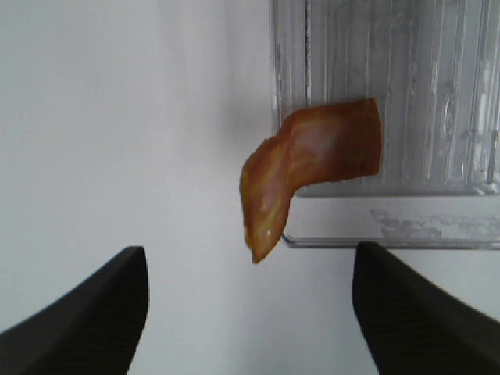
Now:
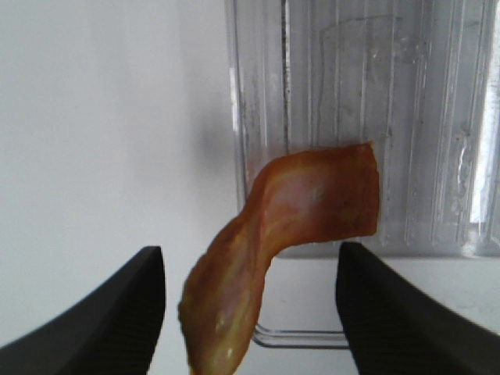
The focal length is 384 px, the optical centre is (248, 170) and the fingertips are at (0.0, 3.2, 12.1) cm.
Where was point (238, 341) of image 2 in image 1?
[274, 227]
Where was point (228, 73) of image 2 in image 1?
[264, 43]
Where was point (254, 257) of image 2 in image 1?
[284, 175]
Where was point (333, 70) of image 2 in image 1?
[345, 40]
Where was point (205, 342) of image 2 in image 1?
[255, 213]
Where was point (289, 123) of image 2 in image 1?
[309, 84]
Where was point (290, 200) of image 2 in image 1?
[309, 145]
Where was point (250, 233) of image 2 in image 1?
[282, 154]
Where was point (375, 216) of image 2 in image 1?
[377, 159]
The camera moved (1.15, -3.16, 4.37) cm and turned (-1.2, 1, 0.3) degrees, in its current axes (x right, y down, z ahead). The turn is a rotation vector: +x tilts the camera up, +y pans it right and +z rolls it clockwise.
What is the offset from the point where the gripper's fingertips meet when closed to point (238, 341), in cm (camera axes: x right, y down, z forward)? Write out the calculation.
In image 1: (274, 227)
Lens distortion: small
With the camera's turn undone = (274, 227) rotated by (1.2, -1, -0.3) degrees = (267, 219)
Shift in y = 219 - 341 = -122 px
Pixels from centre = 219 - 170 = 49 px
Depth = (focal length · move down - pixels from centre · move ahead) / shift = (384 · (-3.16) - 49 · 4.37) / (-122) = (-1213.44 - 214.13) / (-122) = -1427.57 / (-122) = 11.7 cm
Right of the camera = (x - centre x) · depth / focal length = (238 - 248) · 11.7 / 384 = -0.3 cm
Down from the camera = (y - centre y) · depth / focal length = (341 - 170) · 11.7 / 384 = 5.2 cm
From the fingertips = (right, down, depth) - fingertips = (-0.3, 5.2, 11.7) - (0.0, 3.2, 12.1) = (-0.3, 2.0, -0.4) cm
If I closed now, would that point be between the fingertips? maybe
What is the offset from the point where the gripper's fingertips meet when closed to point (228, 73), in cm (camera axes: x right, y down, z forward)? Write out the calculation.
In image 1: (264, 43)
Lens distortion: small
With the camera's turn undone = (264, 43) rotated by (1.2, -1, -0.3) degrees = (257, 34)
Shift in y = 34 - 73 = -39 px
Pixels from centre = 34 - 170 = -136 px
Depth = (focal length · move down - pixels from centre · move ahead) / shift = (384 · (-3.16) - (-136) · 4.37) / (-39) = (-1213.44 - (-594.32)) / (-39) = -619.12 / (-39) = 15.9 cm
Right of the camera = (x - centre x) · depth / focal length = (228 - 248) · 15.9 / 384 = -0.8 cm
Down from the camera = (y - centre y) · depth / focal length = (73 - 170) · 15.9 / 384 = -4.0 cm
From the fingertips = (right, down, depth) - fingertips = (-0.8, -4.0, 15.9) - (0.0, 3.2, 12.1) = (-0.8, -7.2, 3.8) cm
If I closed now, would that point be between the fingertips? no
